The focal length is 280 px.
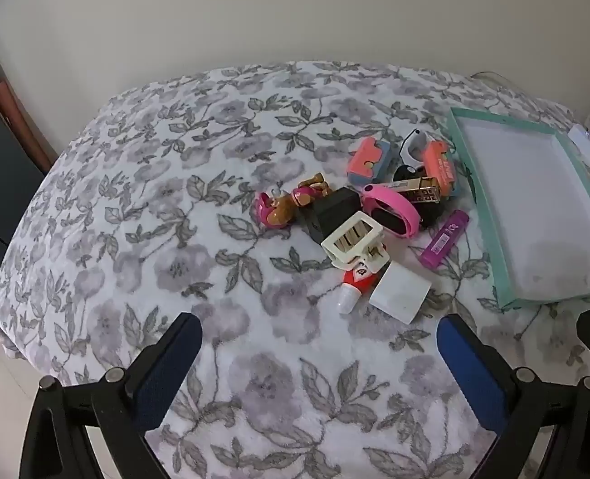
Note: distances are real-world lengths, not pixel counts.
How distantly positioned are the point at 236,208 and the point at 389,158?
8.10 inches

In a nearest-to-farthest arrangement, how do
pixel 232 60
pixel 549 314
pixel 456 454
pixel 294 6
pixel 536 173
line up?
pixel 456 454 → pixel 549 314 → pixel 536 173 → pixel 294 6 → pixel 232 60

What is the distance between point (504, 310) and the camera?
0.225 m

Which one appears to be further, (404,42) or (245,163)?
(404,42)

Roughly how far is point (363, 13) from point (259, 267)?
602mm

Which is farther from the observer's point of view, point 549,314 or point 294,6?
point 294,6

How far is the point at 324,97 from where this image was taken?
0.446 meters

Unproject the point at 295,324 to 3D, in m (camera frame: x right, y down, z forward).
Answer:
(0.000, 0.081, 0.258)

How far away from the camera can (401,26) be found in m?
0.466

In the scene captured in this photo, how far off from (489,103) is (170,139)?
617mm

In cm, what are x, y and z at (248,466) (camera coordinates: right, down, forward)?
(-4.8, 20.8, 19.1)

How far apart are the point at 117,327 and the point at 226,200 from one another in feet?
0.708

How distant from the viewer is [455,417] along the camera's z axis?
0.608 ft

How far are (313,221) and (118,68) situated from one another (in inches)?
36.38

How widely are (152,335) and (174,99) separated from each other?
20.28 inches

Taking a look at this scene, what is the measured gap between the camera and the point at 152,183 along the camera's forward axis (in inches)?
15.48

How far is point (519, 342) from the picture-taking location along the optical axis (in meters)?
0.204

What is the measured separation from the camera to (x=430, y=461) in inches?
6.61

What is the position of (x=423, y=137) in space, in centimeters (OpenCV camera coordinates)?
(17.3, -13.9, 33.3)

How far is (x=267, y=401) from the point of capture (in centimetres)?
22.4

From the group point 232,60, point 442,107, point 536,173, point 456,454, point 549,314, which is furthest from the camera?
point 232,60

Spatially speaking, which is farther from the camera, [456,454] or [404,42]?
[404,42]

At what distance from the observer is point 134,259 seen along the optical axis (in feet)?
1.064
